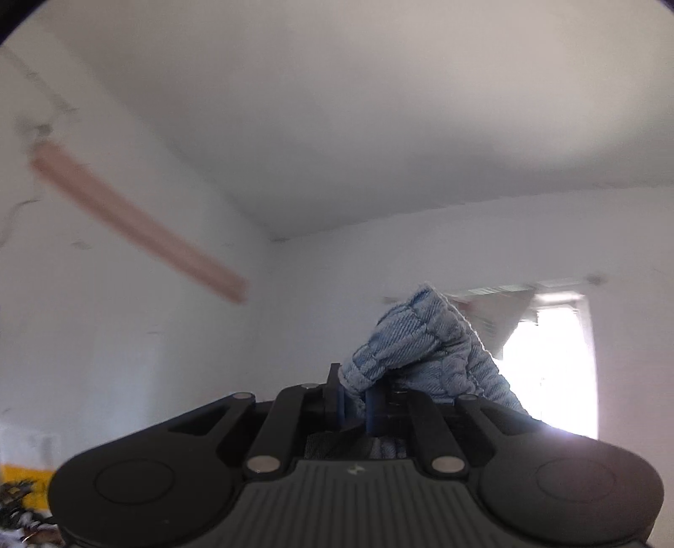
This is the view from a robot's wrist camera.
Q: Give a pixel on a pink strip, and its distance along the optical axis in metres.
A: (135, 223), 1.37 m
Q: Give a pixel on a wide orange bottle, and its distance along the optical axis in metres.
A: I don't see the wide orange bottle anywhere in the frame.
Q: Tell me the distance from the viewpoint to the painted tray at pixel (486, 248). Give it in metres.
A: I can't find the painted tray in this picture.
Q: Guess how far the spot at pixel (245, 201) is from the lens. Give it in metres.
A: About 2.04 m.
